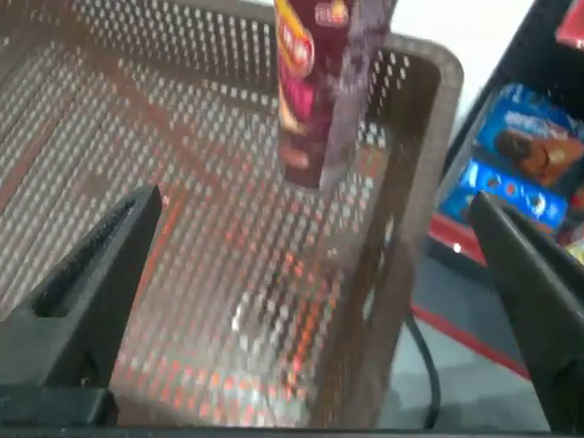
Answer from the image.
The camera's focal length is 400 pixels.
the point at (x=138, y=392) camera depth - 29.6 cm
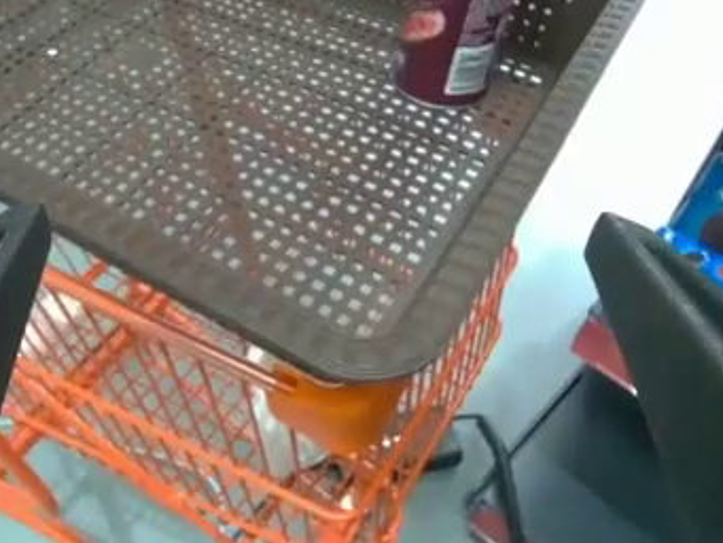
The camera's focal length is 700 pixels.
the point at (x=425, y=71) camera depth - 43.0 cm
